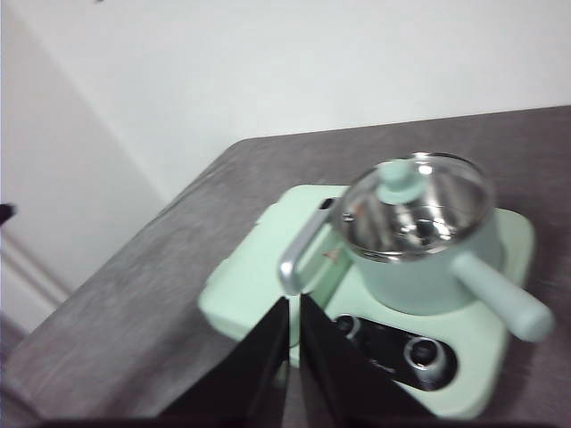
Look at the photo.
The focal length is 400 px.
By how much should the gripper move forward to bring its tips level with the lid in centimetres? Close to 27.0 cm.
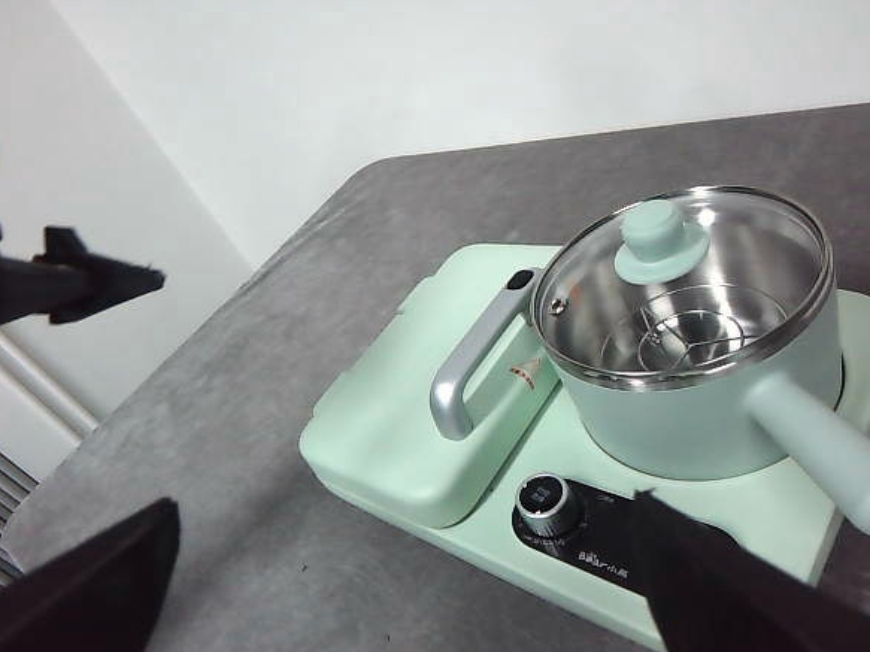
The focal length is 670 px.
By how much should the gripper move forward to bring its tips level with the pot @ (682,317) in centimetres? Close to 24.4 cm.
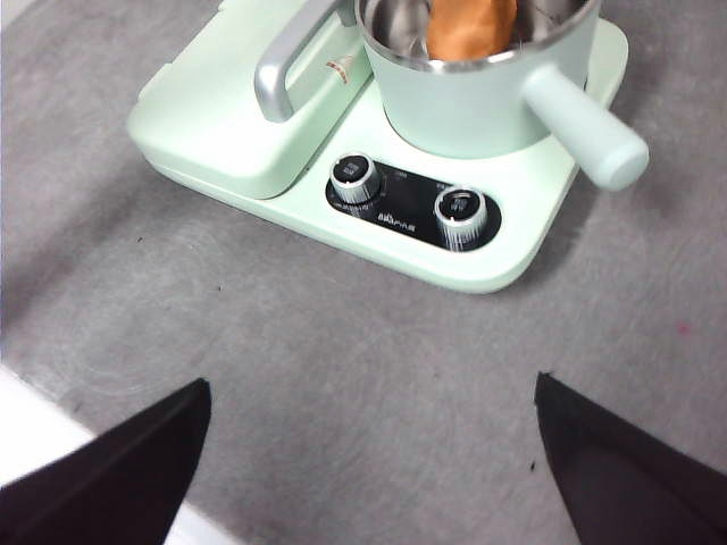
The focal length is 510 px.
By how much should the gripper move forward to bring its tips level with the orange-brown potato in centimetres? Close to 25.6 cm.
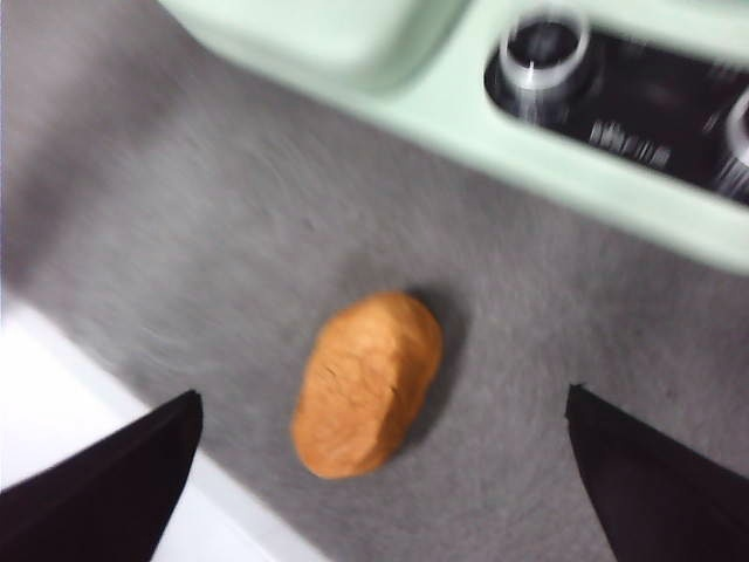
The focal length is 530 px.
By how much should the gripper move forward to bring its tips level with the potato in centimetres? Close to 9.8 cm.
